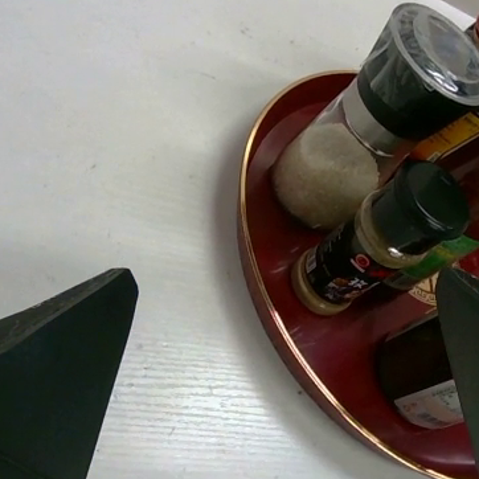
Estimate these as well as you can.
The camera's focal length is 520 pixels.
Query: Judging by the image, how wide do you think the black-lidded jar at pixel column 420, row 212 is?
Result: Around 0.034 meters
Query: The tray is how far from the camera?
Result: Around 0.289 meters
